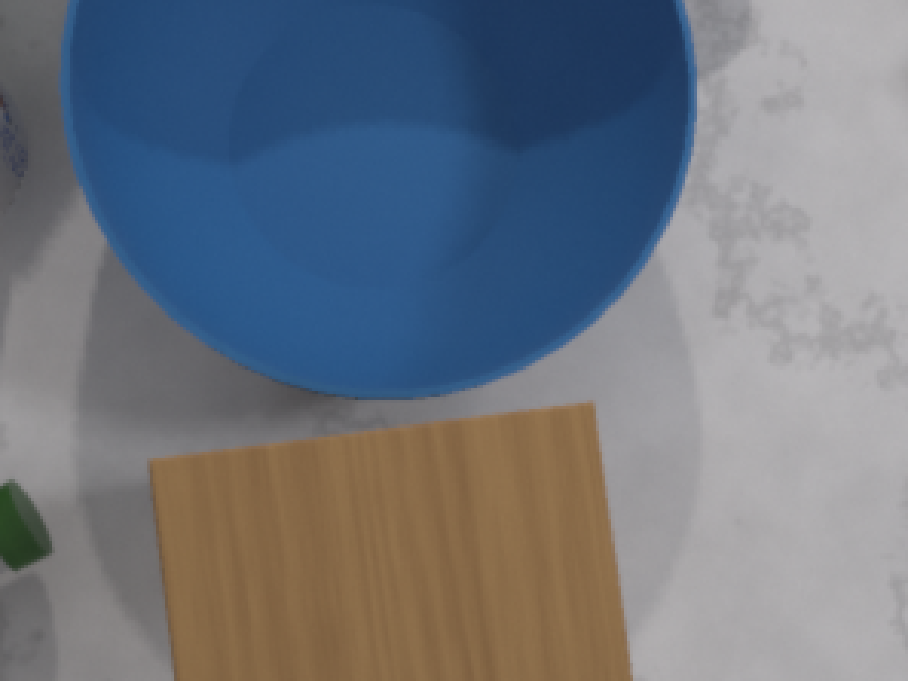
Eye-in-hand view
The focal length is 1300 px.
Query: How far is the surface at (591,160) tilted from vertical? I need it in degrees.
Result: 41 degrees
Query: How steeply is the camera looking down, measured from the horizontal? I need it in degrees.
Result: 81 degrees
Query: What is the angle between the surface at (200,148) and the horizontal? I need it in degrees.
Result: 37 degrees
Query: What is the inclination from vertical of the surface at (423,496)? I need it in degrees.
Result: 90 degrees
